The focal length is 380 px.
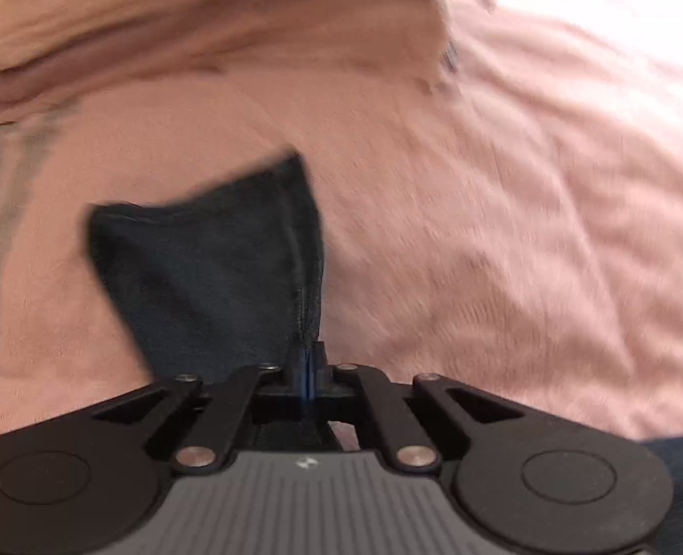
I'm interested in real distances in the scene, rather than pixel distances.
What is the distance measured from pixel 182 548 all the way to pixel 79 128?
14.44 inches

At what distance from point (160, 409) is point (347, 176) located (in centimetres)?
18.0

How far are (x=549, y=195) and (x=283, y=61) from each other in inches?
9.52

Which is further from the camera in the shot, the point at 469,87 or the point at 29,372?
the point at 469,87

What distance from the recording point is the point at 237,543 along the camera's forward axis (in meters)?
0.042

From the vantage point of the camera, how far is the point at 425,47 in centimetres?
26.4

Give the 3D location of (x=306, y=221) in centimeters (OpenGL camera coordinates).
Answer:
(-1.9, 3.1, -20.5)

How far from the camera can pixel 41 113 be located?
0.970 feet

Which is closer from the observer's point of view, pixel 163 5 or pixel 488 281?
pixel 488 281

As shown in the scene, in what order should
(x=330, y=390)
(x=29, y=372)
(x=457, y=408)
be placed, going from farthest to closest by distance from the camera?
(x=29, y=372) → (x=330, y=390) → (x=457, y=408)

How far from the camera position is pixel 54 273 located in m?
0.207

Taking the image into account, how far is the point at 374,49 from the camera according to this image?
27.9 cm

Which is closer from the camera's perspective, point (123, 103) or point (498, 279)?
point (498, 279)

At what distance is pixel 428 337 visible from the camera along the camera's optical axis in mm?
179

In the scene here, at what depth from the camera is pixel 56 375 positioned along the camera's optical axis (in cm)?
18.0

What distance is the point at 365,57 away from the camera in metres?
0.282

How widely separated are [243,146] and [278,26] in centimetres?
14.5

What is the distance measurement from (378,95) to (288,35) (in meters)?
0.119

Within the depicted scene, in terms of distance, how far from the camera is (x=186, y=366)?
17.3 cm

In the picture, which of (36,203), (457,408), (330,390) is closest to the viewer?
(457,408)

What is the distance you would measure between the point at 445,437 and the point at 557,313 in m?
0.136

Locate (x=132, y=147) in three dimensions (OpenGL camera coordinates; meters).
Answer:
(-0.164, 0.102, -0.251)

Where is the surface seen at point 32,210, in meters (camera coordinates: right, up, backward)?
(-0.256, 0.053, -0.232)
